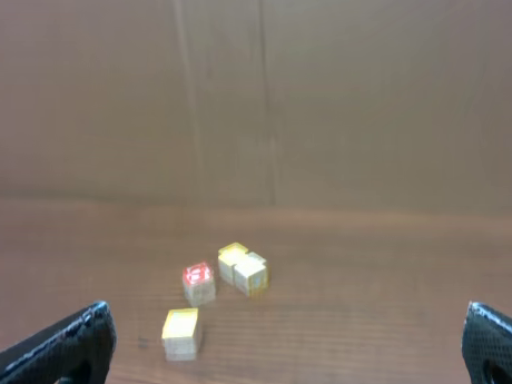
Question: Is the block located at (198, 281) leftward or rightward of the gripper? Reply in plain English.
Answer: Left, judging by the image.

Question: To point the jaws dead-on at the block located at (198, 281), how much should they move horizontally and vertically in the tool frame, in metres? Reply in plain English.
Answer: Shift 0.104 m to the left and 0.200 m down.

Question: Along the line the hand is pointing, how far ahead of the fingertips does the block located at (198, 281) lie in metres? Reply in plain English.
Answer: 0.265 m along the approach axis.

